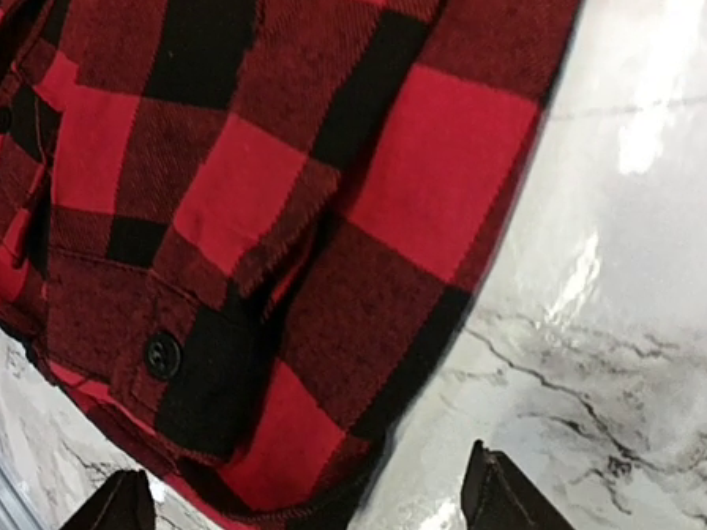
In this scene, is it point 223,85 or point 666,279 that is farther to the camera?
point 223,85

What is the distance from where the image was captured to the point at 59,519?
219 millimetres

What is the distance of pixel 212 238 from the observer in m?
0.127

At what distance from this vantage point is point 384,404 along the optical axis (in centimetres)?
12.0

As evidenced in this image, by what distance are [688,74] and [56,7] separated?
0.219 meters

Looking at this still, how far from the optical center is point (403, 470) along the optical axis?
128 millimetres

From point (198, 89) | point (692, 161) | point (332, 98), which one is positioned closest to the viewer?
point (692, 161)

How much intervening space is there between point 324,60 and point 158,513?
0.538ft

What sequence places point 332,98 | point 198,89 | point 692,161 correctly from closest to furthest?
point 692,161 → point 332,98 → point 198,89

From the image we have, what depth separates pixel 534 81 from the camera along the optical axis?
10.2 centimetres

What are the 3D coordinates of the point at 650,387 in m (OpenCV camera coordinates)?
(0.061, 0.026, 0.099)

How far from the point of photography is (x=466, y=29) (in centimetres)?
10.6

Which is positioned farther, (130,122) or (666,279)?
(130,122)

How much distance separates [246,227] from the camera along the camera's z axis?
123 mm

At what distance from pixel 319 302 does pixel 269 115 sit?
0.045 meters

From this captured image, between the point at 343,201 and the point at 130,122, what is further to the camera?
the point at 130,122

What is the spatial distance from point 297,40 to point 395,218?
0.157ft

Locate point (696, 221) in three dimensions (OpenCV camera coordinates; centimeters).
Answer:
(6.8, -0.7, 9.3)

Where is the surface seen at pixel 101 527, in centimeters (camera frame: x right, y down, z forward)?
(-3.6, 4.0, 6.9)

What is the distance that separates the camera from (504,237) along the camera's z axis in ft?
0.371

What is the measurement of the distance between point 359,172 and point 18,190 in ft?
0.491

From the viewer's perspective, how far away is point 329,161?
0.116 metres

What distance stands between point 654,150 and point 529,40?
0.110ft
